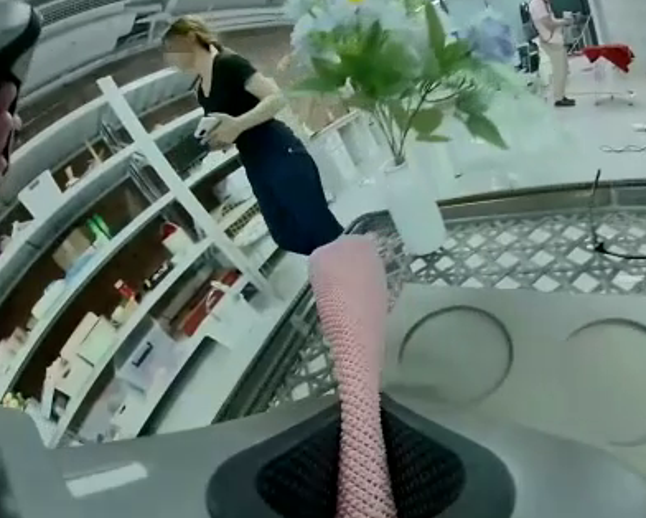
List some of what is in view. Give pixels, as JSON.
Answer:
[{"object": "cloth", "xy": [346, 320]}]

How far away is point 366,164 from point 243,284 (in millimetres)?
2558

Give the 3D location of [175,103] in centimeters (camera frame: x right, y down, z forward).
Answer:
(-154.1, -155.6, 218.4)

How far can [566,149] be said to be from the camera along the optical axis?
4.115 ft

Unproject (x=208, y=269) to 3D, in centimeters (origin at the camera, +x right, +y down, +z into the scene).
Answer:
(-110.2, 9.7, 234.4)

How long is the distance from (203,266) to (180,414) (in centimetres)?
130.0

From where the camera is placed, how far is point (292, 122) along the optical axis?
8.320 feet

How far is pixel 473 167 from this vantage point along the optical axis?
178.3 cm

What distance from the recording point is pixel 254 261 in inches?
85.23

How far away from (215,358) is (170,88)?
2323mm

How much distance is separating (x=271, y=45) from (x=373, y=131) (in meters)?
2.072

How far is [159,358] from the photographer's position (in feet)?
5.241

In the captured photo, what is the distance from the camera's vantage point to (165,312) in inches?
79.59

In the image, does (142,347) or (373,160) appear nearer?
(142,347)

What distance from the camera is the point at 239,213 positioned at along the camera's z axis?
2.064 metres

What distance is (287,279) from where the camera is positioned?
2.088 meters

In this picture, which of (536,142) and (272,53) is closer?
(536,142)

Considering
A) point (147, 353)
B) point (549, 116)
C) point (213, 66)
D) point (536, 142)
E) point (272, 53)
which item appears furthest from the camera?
point (272, 53)
